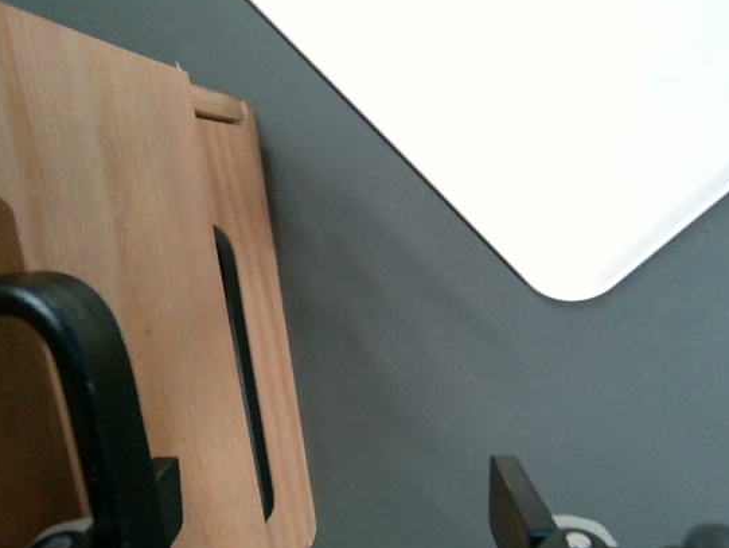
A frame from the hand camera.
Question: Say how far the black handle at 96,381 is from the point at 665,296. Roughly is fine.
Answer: 33 cm.

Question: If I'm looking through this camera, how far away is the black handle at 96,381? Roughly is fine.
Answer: 10 cm.

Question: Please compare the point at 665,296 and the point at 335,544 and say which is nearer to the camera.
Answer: The point at 665,296.

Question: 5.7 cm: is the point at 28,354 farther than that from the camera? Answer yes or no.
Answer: Yes.

